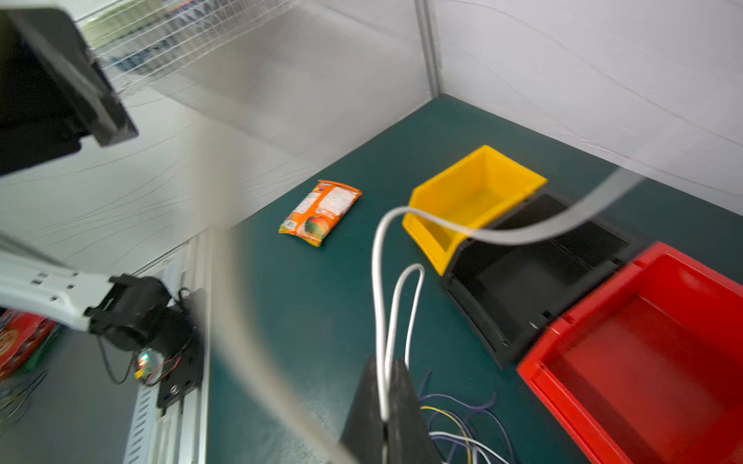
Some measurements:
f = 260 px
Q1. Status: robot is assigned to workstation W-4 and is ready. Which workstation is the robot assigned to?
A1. The robot is assigned to workstation W-4.

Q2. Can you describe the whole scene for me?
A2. A dark green tabletop stands against pale walls or sheeting, with an orange packet lying on it and yellow, black and red bins in a row. Thin cables lie near the dark gripper at the bottom, and white cords cross the view out of focus. On the left there is white and black equipment beside the table, with a wire rack above.

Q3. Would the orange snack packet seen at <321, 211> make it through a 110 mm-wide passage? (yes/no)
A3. No

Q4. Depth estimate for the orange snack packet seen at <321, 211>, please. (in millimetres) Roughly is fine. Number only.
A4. 562

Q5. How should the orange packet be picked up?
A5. Grip it gently so the wrapper isn't torn and whatever is inside isn't crushed.

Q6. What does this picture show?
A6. It shows a dark green work surface with an orange packet, yellow, black and red bins, and some loose cables, seen past a gripper and blurry white cords.

